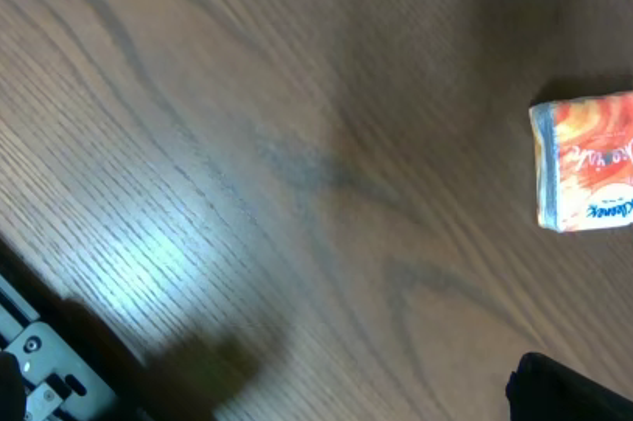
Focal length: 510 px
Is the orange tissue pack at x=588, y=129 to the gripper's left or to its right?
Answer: Right, as far as I can tell.
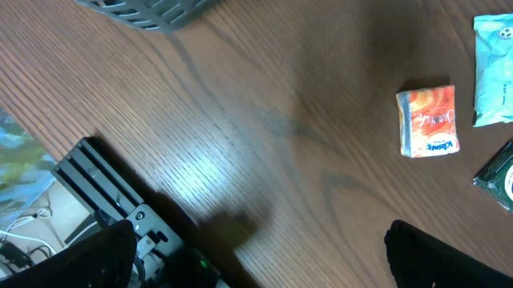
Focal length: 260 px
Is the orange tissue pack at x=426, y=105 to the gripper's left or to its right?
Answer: Right, as far as I can tell.
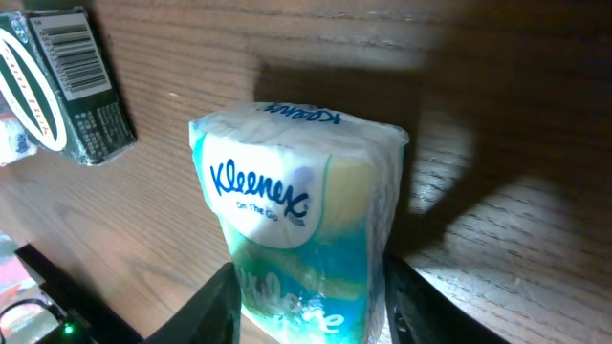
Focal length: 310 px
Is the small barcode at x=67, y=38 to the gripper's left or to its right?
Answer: Left, as far as I can tell.
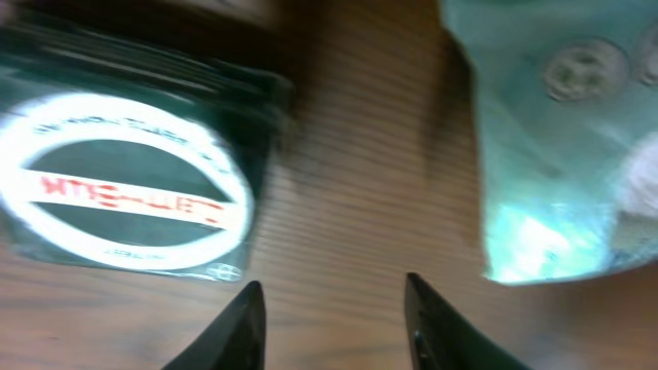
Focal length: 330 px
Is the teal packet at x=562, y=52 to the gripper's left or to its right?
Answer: Right, as far as I can tell.
